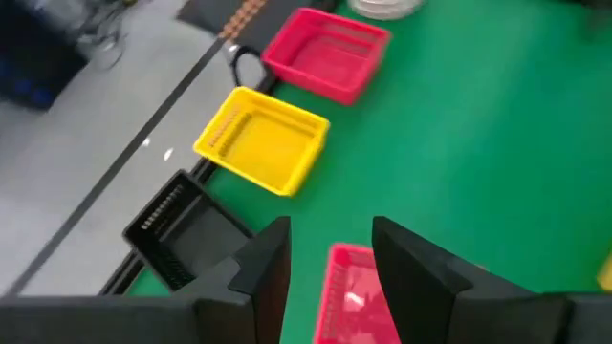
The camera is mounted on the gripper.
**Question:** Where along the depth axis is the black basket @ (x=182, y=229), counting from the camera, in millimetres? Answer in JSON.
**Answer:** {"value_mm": 424}

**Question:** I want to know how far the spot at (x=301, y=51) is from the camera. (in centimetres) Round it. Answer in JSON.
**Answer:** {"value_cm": 50}

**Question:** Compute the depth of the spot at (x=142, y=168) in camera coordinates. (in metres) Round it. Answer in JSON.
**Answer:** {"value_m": 1.55}

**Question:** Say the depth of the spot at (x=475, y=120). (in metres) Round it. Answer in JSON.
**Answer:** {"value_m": 0.40}

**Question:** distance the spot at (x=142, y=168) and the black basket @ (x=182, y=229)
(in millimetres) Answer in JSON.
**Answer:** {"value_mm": 1310}

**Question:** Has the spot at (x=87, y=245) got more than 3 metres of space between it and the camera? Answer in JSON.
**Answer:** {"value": false}

